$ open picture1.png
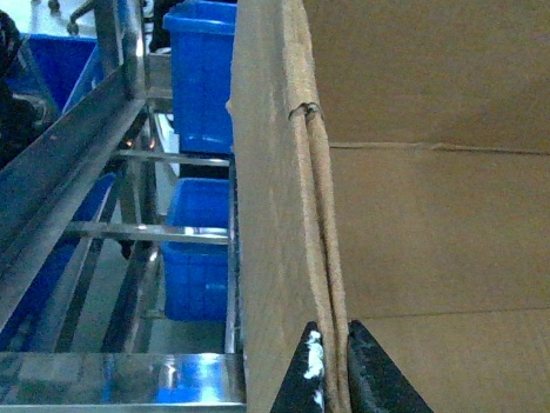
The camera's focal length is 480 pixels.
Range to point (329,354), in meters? 0.087
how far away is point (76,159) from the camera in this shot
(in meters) 0.667
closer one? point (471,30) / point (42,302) point (471,30)
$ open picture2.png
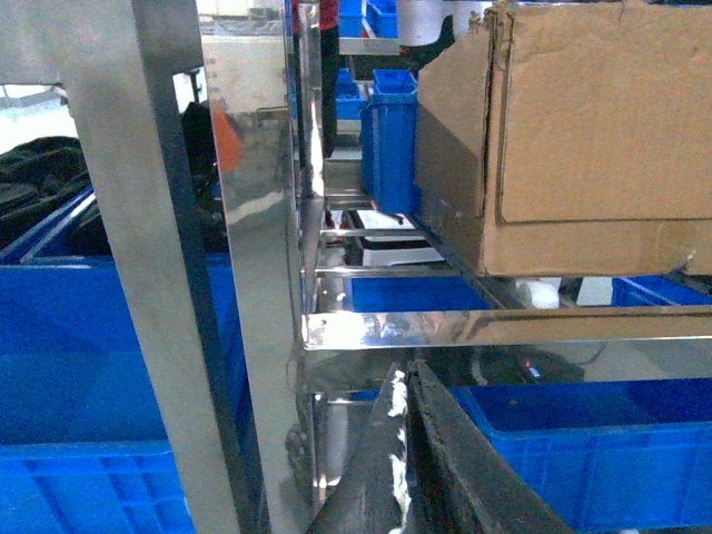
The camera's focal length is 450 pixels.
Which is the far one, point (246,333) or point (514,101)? point (514,101)
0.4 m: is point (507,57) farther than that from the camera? no
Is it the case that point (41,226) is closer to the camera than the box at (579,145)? no
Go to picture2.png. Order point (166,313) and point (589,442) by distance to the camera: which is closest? point (166,313)
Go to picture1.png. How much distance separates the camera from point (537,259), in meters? 0.344
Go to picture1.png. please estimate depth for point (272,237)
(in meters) 0.141
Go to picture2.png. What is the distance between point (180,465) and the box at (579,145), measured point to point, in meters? 0.377
